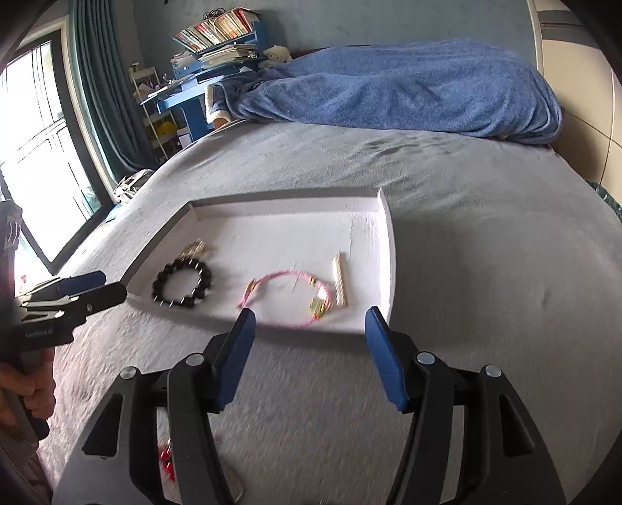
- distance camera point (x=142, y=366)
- roughly 7.0 in
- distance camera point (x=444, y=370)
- roughly 2.6 in
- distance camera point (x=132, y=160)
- roughly 56.9 in
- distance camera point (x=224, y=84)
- roughly 30.2 in
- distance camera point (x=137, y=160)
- roughly 58.5 in
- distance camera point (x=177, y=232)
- roughly 12.7 in
